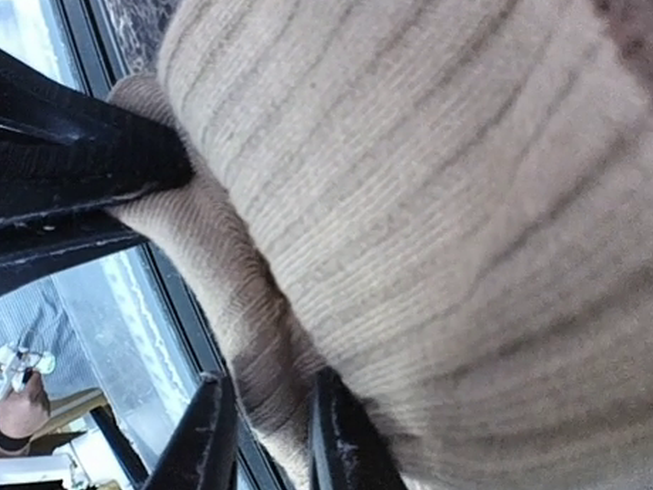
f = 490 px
Estimate how far from the lens the spot at (337,267) is. Give it in metres.
approx. 0.065 metres
Range to the spot at (6,87)? Give it in metres.
approx. 0.082 metres
Let me know the depth of the spot at (19,108). Give it in metres.
approx. 0.084 metres
What is the distance between the spot at (19,108) and the spot at (518,384), measured point to point? Give it in metres.
approx. 0.102 metres
I need the actual distance from the spot at (19,198) to the spot at (337,267), not the on-screen one. Give it in metres.
approx. 0.051 metres
